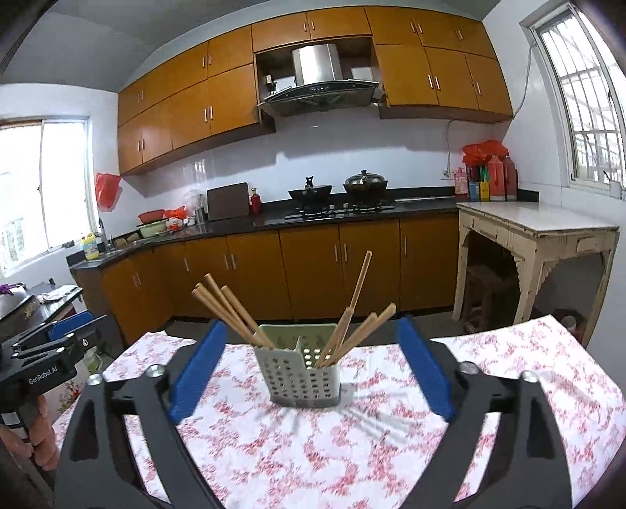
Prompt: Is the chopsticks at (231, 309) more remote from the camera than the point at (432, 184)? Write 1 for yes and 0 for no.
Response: 0

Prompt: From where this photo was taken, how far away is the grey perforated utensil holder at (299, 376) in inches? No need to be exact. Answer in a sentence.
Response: It's about 14 inches away.

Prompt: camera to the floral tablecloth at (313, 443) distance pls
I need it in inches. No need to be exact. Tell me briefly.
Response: 12 inches.

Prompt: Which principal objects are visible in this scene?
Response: The scene shows a perforated holder with wooden sticks on a patterned tablecloth, gripper jaws with blue pads, wooden cabinets, a range hood, cookware on a stove, a side table, bottles and windows.

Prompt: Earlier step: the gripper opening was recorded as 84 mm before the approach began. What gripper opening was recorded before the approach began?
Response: The recorded gripper opening was 84 mm.

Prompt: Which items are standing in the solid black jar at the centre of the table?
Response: The container is pale grey-green and perforated, not solid black; it holds wooden sticks.

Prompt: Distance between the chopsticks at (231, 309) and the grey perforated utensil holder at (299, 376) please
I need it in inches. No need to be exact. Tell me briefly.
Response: roughly 6 inches

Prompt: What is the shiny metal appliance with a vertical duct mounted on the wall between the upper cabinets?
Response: A range hood

